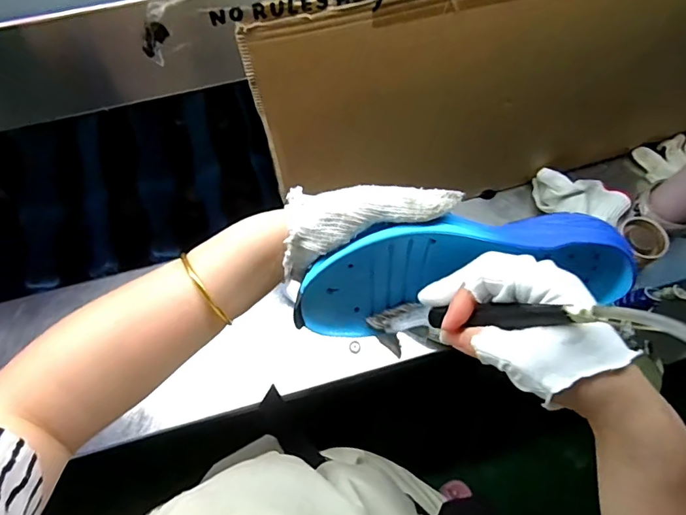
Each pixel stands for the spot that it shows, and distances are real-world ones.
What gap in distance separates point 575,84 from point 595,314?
45.9 cm

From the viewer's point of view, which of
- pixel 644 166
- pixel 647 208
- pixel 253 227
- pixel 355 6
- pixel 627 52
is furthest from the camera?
pixel 644 166

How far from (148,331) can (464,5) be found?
1.186ft

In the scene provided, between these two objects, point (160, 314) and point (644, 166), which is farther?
point (644, 166)

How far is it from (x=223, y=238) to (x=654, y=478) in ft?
0.940

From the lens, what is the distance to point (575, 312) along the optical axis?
24.3 centimetres

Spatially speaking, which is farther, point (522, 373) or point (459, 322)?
point (459, 322)

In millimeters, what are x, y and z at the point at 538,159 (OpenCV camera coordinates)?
(289, -145, 699)

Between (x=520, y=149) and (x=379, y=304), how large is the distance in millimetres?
434

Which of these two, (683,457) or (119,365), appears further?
(119,365)

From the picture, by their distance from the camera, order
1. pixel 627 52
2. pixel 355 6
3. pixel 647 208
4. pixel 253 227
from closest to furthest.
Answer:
pixel 253 227, pixel 355 6, pixel 627 52, pixel 647 208

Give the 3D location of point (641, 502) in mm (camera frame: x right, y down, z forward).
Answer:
(156, 128, 249)

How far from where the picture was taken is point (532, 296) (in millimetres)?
274

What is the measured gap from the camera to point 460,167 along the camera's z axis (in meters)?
0.706

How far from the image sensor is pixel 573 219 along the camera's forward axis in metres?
0.354

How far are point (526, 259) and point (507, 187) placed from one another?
475 millimetres

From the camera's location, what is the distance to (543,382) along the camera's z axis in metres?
0.249

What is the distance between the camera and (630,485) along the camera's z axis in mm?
254

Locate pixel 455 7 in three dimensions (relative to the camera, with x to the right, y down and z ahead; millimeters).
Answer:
(96, -212, 402)

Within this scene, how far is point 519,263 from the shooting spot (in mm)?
304

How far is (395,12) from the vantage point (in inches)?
15.39

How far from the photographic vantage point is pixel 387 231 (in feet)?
1.065

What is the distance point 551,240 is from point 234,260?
0.730 feet
